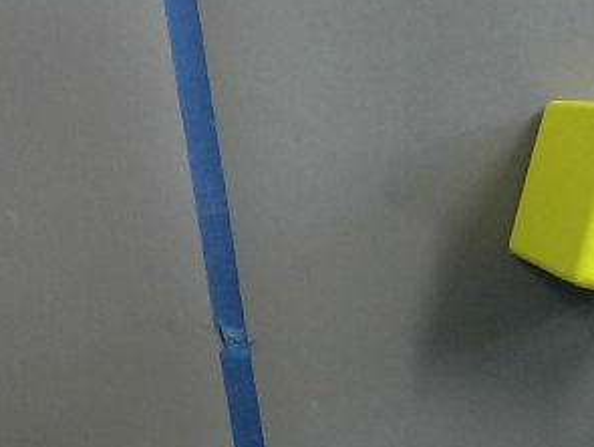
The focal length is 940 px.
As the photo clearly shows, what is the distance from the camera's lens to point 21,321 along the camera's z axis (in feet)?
0.936

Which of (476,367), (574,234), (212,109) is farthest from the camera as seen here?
(476,367)

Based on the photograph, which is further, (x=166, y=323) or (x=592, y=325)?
(x=592, y=325)

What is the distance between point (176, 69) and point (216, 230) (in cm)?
5.1

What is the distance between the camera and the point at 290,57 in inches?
11.24

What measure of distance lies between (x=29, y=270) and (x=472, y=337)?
14.2 cm

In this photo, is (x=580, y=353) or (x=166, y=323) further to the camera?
(x=580, y=353)

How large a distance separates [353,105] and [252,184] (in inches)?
1.53

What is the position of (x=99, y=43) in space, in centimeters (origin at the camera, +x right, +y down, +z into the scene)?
(-5.9, -5.4, 27.6)

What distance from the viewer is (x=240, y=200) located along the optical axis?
0.290 meters

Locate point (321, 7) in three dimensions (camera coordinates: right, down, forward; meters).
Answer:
(0.007, -0.065, 0.284)

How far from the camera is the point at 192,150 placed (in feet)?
0.936

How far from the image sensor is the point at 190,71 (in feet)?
0.924

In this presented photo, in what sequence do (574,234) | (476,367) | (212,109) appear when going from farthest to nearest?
1. (476,367)
2. (212,109)
3. (574,234)

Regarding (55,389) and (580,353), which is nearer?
(55,389)

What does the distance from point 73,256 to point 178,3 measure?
84 mm

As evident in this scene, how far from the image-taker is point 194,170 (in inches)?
11.28

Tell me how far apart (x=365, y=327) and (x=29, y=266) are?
0.353 ft

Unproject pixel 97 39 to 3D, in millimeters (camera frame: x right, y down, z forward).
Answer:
(-60, -55, 276)

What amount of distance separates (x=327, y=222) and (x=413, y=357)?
0.052 metres

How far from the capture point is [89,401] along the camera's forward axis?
0.293 m

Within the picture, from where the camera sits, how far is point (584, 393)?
317 mm

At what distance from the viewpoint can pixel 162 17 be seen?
0.277m
